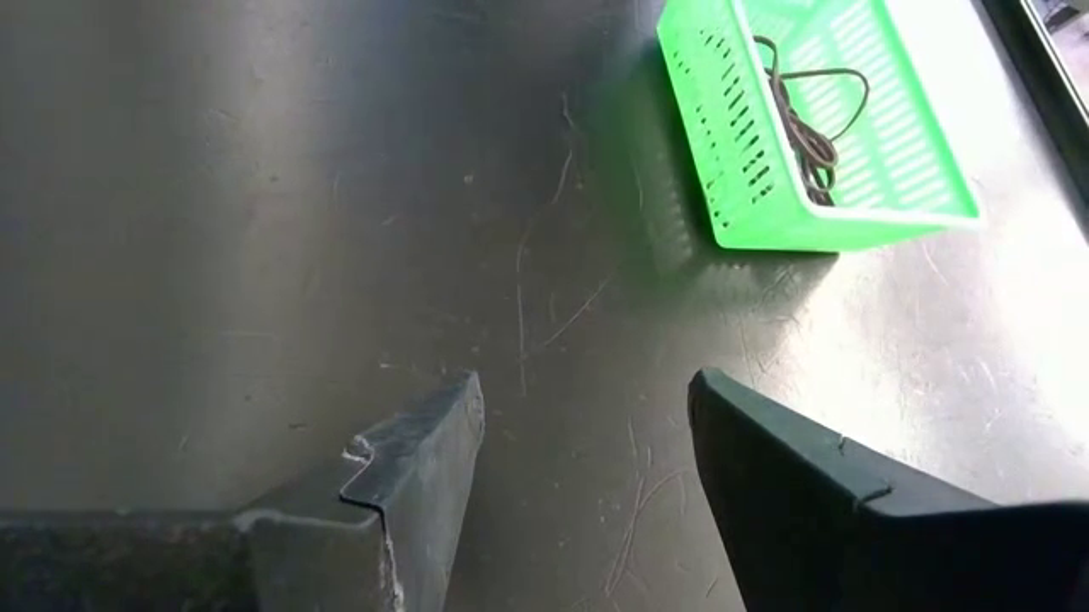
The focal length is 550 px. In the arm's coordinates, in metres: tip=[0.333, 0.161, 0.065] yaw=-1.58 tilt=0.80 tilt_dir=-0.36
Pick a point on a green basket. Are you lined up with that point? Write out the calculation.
Green basket: at (902, 194)
Spot straight below the gripper: (496, 450)
Error right in the image ≈ 0.187 m
Error up in the image ≈ 0.124 m
Image right, in the arm's axes = (cos(yaw), sin(yaw)) = (cos(-1.58), sin(-1.58)) = (-0.009, -1.000)
Image up, in the arm's axes = (-sin(yaw), cos(yaw)) = (1.000, -0.009)
Move = error right * image right + error up * image up = 0.187 * (-0.009, -1.000) + 0.124 * (1.000, -0.009) = (0.122, -0.188) m
Target = tip + move = (0.333, 0.161) + (0.122, -0.188) = (0.455, -0.027) m
Distance to move = sqrt(0.122^2 + (-0.188)^2) = 0.224 m
Lined up (within 0.02 m)? 0.224 >= 0.02, so no
